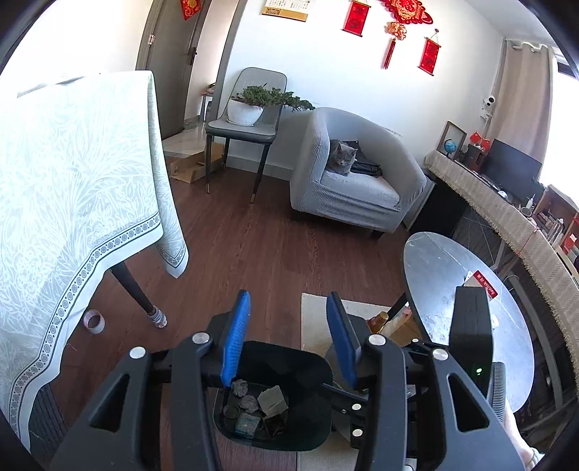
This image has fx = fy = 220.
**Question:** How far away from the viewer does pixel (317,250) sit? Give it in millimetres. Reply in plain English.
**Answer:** Pixel (317,250) has a depth from the camera of 1151 millimetres.

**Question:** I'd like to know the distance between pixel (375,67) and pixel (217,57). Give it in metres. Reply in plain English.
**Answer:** From pixel (375,67) to pixel (217,57) it is 2.164 metres.

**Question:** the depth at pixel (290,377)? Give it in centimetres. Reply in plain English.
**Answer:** Along the camera's viewing axis, pixel (290,377) is 51.5 centimetres out.

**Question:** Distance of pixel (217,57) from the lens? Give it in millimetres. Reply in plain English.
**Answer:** Looking through the camera, pixel (217,57) is about 2091 millimetres away.

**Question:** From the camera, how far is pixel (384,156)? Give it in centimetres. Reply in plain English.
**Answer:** Along the camera's viewing axis, pixel (384,156) is 128.5 centimetres out.

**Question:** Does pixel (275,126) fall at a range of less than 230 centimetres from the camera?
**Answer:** Yes.

